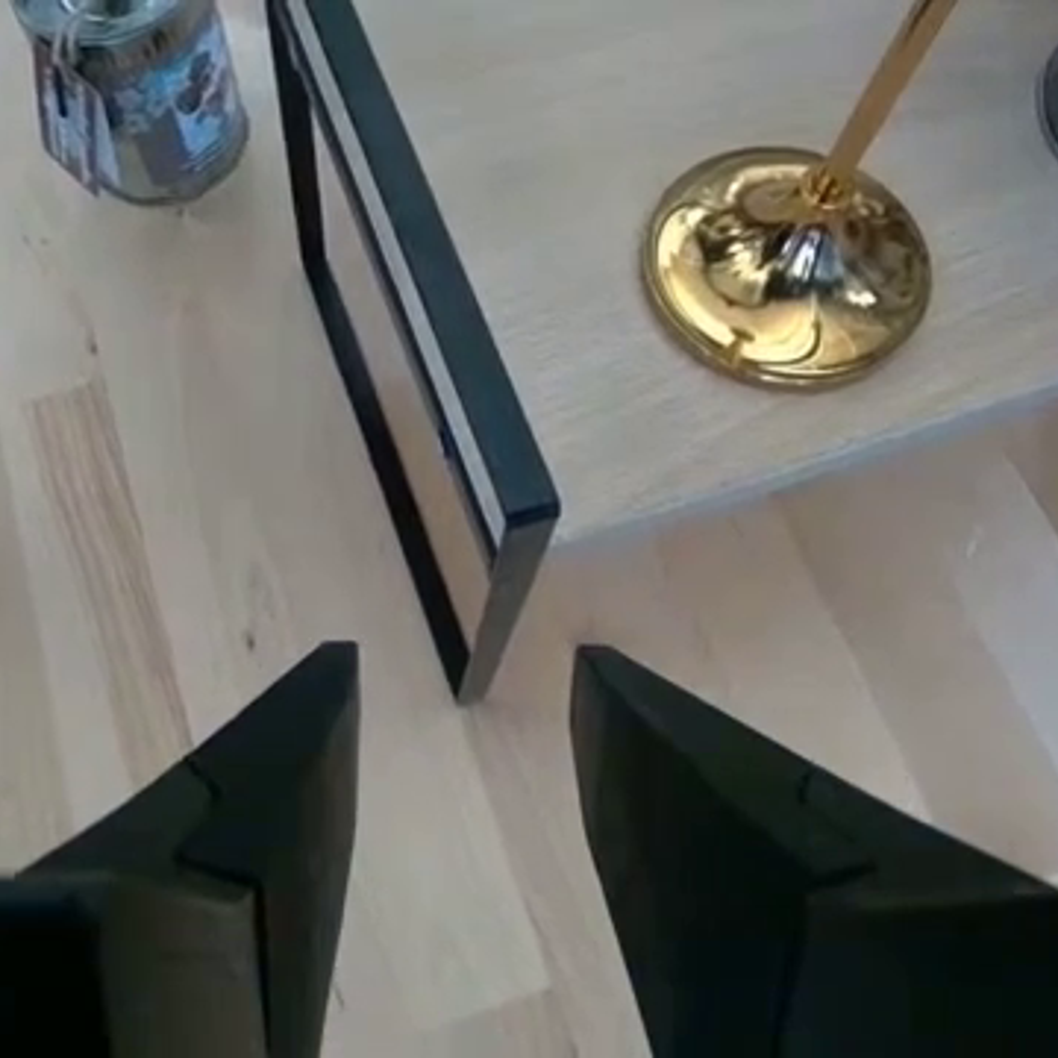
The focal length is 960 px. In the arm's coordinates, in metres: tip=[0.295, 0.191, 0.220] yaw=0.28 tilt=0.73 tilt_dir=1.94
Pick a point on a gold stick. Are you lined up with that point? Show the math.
Gold stick: at (833, 177)
Where the gripper would land if it went straight down: (473, 825)
Offset right in the image ≈ 0.083 m
Offset up in the image ≈ 0.127 m
Image right, in the arm's axes = (cos(yaw), sin(yaw)) = (cos(0.28), sin(0.28)) = (0.961, 0.276)
Image up, in the arm's axes = (-sin(yaw), cos(yaw)) = (-0.276, 0.961)
Move = offset right · image right + offset up · image up = 0.083 · (0.961, 0.276) + 0.127 · (-0.276, 0.961) = (0.045, 0.145) m
Goal = tip + move = (0.295, 0.191) + (0.045, 0.145) = (0.340, 0.336) m
Distance to move = √(0.045² + 0.145²) = 0.152 m
Lined up (within 0.02 m)? 0.152 ≥ 0.02, so no
